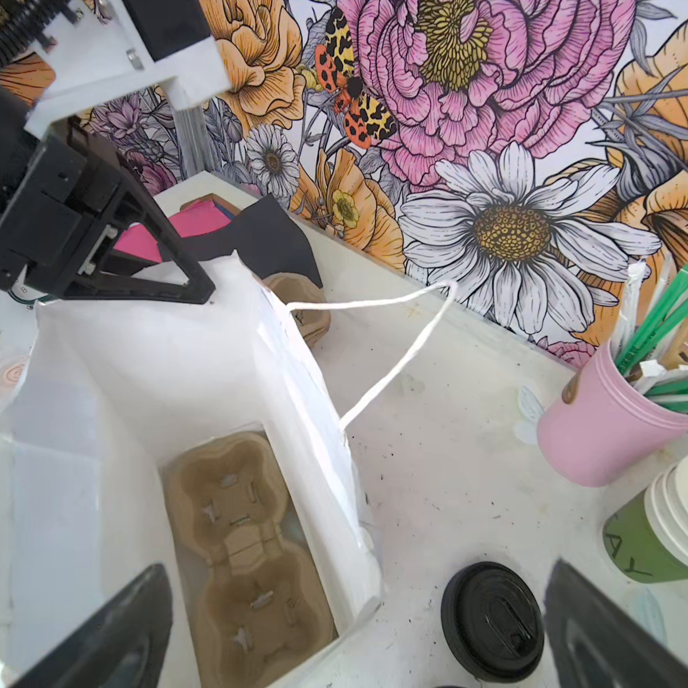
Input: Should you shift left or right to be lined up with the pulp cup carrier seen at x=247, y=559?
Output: Left
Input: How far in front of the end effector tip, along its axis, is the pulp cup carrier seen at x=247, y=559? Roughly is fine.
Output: 18 centimeters
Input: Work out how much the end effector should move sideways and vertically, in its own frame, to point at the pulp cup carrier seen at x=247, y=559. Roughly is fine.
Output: Left by 10 centimeters, down by 22 centimeters
